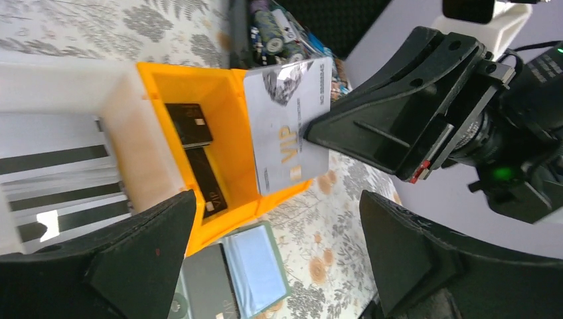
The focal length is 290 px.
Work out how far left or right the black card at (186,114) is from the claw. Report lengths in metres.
0.116 m left

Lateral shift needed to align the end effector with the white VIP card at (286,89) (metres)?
0.004 m right

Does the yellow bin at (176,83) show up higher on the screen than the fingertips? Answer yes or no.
Yes

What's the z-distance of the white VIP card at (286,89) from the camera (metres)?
0.160 m

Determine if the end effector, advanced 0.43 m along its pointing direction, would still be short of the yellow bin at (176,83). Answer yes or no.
No

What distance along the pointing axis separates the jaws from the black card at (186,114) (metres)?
0.188 m

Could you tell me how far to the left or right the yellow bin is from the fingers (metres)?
0.110 m left

